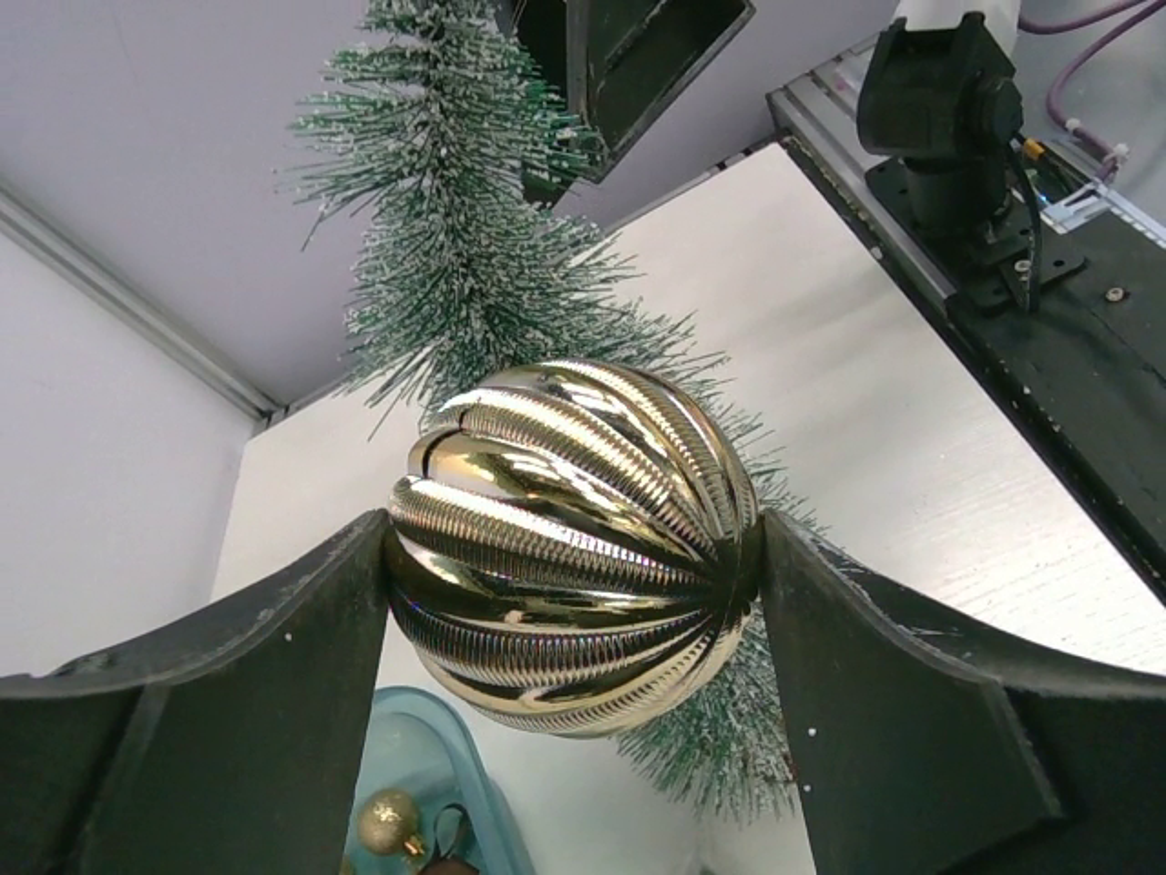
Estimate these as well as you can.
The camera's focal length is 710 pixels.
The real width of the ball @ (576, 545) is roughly 7.1cm.
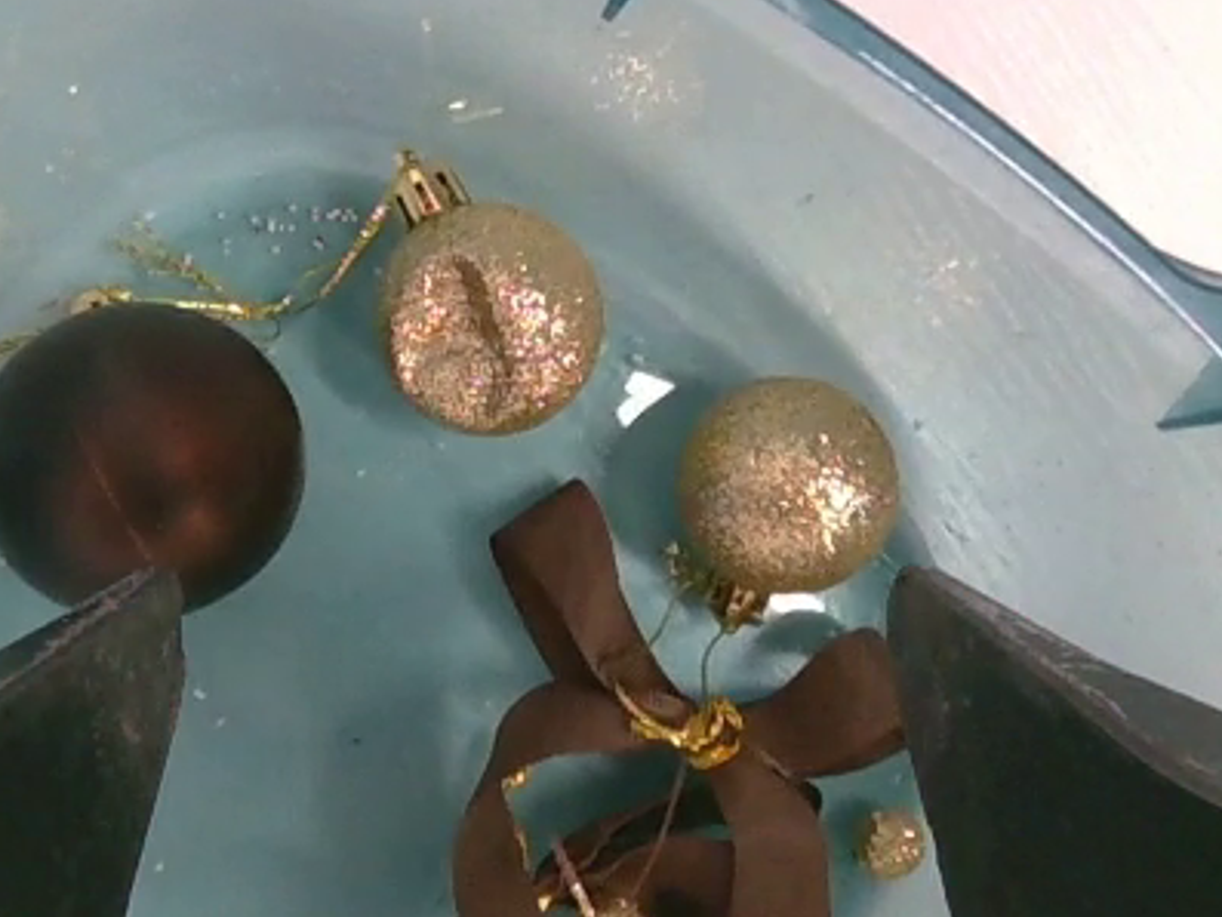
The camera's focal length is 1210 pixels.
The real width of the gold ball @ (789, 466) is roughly 3.6cm.
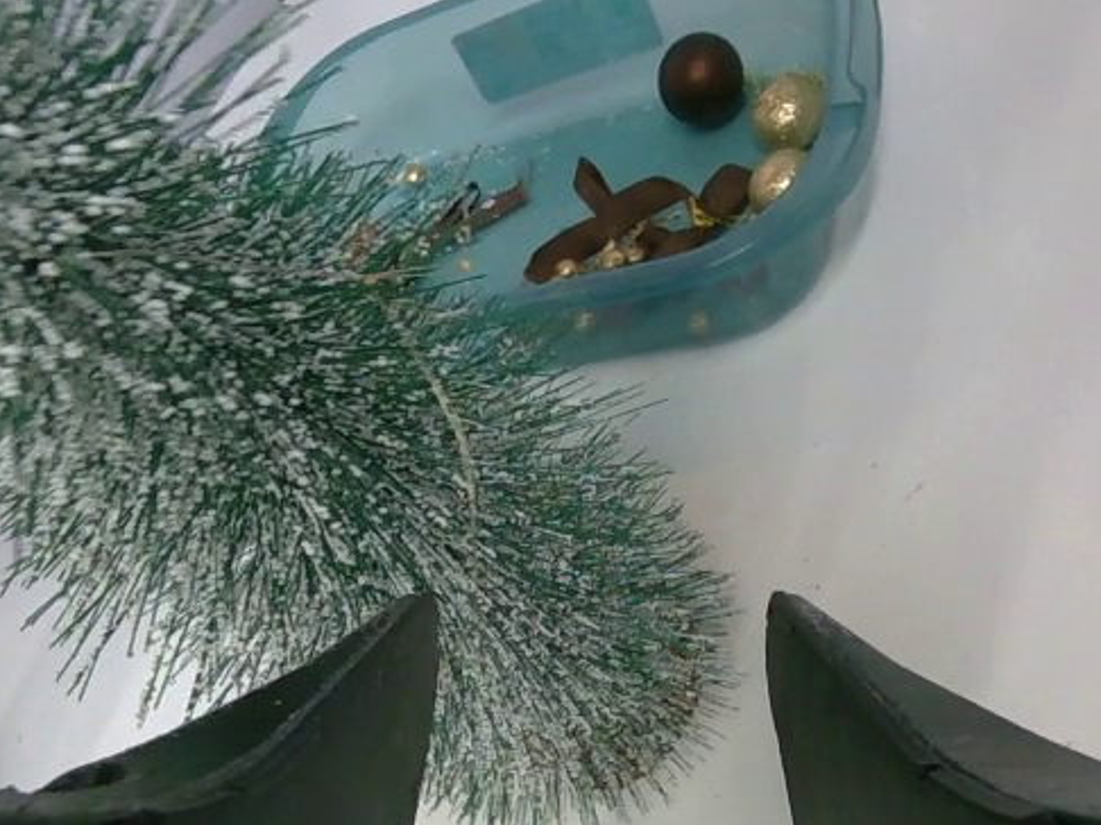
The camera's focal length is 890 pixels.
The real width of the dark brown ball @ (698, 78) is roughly 4.5cm.
